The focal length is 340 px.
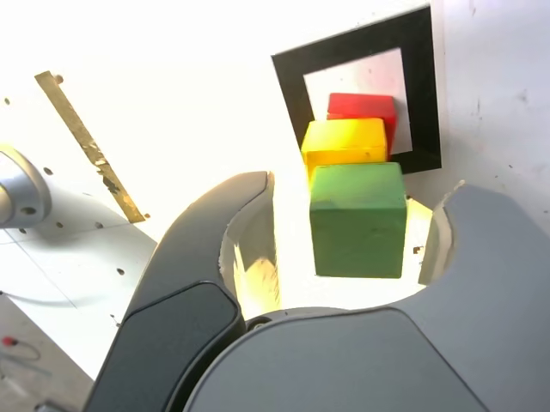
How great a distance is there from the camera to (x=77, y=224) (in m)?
0.355

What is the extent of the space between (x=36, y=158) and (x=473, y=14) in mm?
364

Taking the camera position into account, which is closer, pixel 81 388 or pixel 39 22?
pixel 39 22

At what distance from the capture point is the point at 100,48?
0.789ft

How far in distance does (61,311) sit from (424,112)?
1.676 feet

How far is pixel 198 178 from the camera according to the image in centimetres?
28.8

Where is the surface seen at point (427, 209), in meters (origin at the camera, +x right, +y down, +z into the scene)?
(0.121, 0.002, 0.260)

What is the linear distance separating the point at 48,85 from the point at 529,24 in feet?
1.090

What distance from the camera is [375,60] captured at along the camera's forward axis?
209 mm

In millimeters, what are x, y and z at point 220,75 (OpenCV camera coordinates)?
(-36, -92, 234)

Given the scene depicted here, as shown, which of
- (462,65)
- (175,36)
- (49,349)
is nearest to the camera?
(462,65)

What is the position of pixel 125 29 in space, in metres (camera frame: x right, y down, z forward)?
(-0.102, -0.122, 0.229)

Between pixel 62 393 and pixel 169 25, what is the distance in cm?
318.1

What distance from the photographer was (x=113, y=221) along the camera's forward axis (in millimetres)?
341

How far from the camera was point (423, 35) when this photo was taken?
0.196 meters

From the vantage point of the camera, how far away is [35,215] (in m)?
0.339

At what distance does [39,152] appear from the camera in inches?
12.14

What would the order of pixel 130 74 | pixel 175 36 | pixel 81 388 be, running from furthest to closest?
pixel 81 388 > pixel 130 74 > pixel 175 36

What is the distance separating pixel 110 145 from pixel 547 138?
0.325 m

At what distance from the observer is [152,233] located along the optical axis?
0.338 metres

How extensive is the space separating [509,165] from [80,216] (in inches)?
15.11

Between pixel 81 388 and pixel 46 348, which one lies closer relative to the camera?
pixel 46 348

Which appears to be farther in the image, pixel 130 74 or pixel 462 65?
pixel 130 74
